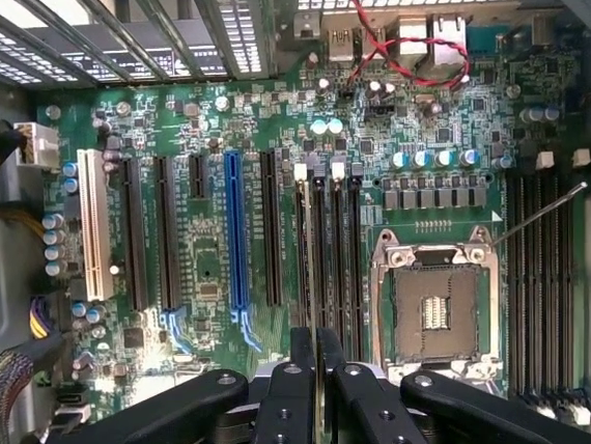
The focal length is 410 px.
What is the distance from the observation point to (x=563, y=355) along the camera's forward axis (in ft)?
0.812

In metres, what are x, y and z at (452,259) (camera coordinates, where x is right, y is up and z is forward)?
(0.093, -0.023, 0.245)

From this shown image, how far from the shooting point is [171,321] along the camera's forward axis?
230mm

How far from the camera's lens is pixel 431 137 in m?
0.244

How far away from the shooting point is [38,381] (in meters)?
0.212

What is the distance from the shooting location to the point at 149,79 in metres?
0.233

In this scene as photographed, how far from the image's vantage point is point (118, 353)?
244 mm

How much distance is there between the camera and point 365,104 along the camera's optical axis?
24.2 centimetres

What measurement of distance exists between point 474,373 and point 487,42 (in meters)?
0.194

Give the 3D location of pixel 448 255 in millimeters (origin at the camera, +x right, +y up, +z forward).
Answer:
(91, -20, 244)

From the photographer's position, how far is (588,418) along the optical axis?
0.765 ft

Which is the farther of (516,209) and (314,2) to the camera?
(516,209)

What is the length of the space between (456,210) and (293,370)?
6.71 inches

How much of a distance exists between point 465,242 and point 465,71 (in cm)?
9.7

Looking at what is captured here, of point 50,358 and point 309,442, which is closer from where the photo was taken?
point 309,442

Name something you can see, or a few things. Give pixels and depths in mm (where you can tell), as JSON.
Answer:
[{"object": "CPU socket", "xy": [433, 310], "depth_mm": 246}, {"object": "ram", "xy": [319, 387]}]

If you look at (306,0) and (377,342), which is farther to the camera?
(377,342)

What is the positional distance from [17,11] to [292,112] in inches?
5.45
